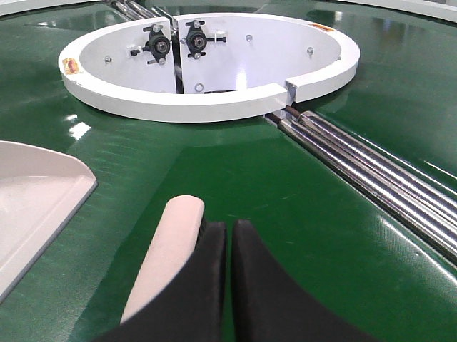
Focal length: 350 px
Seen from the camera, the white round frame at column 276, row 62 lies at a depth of 1.036 meters.
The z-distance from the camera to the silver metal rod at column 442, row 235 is 0.381 meters.
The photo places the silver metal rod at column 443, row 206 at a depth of 0.419 meters.
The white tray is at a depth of 0.434 meters.
